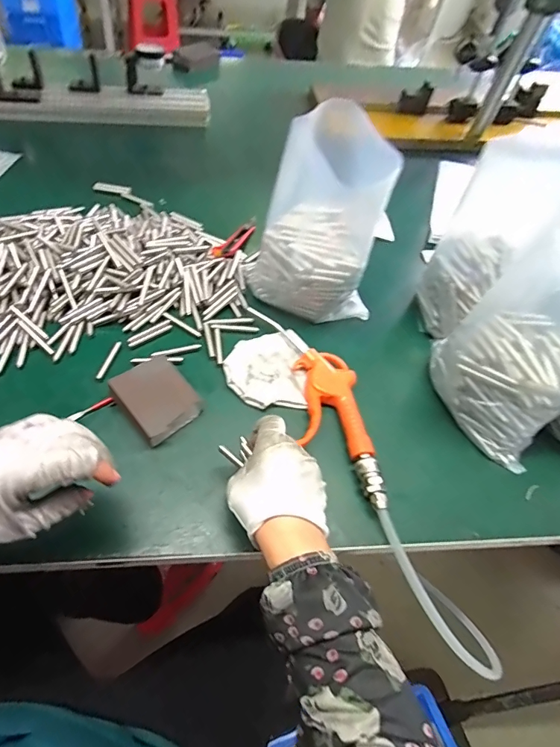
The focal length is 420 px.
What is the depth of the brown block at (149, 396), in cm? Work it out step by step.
Endpoints: (131, 368), (180, 429)
Actual size ≈ 8.2 cm
Size in the image = sqrt((180 - 131)^2 + (429 - 368)^2) = 78 px
Distance = focal length * actual size / size in the image = 420 * 8.2 / 78 = 44.2 cm
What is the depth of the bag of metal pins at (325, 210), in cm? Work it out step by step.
Endpoints: (355, 101), (305, 320)
Actual size ≈ 25.2 cm
Size in the image = sqrt((355 - 305)^2 + (320 - 101)^2) = 225 px
Distance = focal length * actual size / size in the image = 420 * 25.2 / 225 = 47.0 cm
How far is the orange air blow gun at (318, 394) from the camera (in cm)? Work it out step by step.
Endpoints: (248, 307), (385, 510)
Actual size ≈ 27.0 cm
Size in the image = sqrt((385 - 248)^2 + (510 - 307)^2) = 245 px
Distance = focal length * actual size / size in the image = 420 * 27.0 / 245 = 46.3 cm
